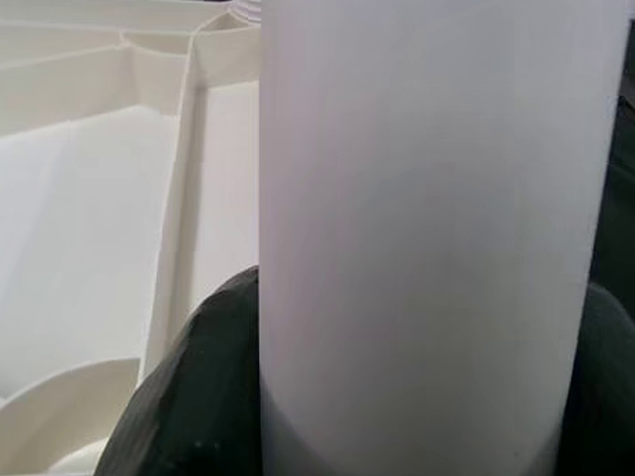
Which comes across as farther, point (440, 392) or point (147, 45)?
point (147, 45)

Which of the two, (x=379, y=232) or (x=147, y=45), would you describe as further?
(x=147, y=45)

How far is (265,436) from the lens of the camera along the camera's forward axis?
0.07 metres

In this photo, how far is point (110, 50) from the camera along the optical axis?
33.9cm

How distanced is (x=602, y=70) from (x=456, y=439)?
39 mm

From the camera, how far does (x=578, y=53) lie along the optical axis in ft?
0.17

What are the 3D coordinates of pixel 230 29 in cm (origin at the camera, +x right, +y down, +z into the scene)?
(-6.3, -15.0, 40.2)

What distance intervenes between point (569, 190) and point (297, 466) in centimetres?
4.1

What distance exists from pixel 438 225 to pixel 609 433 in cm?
2.7

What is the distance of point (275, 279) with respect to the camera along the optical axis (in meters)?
0.06

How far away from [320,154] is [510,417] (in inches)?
1.28

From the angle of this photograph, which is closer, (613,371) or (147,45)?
(613,371)

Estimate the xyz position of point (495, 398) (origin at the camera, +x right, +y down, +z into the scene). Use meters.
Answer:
(0.018, 0.016, 0.055)

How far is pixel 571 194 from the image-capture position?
2.15 inches

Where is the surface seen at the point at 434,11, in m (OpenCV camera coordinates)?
(0.011, -0.021, 0.050)

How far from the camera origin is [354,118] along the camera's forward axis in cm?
5.4

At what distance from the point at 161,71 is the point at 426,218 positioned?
335 millimetres

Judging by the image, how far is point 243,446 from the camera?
0.06m

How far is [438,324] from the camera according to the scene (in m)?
0.05

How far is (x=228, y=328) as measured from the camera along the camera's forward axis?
2.63 inches

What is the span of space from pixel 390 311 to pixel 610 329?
2.8cm
